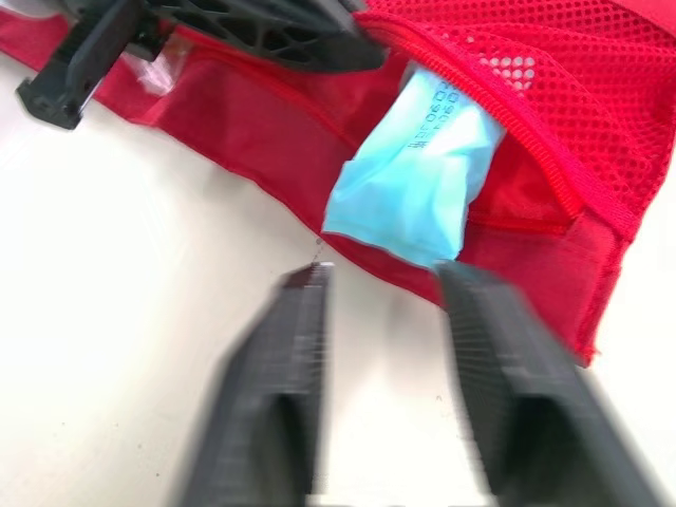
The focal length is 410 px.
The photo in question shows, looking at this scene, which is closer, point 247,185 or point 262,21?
point 262,21

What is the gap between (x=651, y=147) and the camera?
0.482 feet

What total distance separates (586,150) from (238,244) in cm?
13.0

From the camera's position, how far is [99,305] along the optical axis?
15.4 cm

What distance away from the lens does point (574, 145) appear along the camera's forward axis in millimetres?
137

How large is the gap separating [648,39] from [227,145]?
6.47 inches

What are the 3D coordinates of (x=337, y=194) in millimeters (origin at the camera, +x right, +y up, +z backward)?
(0, 17, -122)

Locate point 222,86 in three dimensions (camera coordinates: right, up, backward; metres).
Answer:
(-0.046, 0.068, -0.166)

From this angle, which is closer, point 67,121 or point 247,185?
point 67,121

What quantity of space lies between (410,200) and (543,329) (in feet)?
0.190

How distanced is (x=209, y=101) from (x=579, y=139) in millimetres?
140

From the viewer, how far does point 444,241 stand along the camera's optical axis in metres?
0.115

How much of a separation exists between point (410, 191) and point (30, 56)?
0.180 meters

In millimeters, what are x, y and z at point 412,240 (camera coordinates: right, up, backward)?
(22, 3, -118)

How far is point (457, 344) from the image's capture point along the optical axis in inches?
3.17

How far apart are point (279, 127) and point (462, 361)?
0.401 feet

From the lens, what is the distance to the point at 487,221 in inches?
5.33

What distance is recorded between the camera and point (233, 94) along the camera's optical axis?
0.543ft

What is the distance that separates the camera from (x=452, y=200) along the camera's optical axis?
11.7 centimetres

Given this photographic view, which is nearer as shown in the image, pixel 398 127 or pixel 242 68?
pixel 398 127

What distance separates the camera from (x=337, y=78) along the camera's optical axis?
0.160m
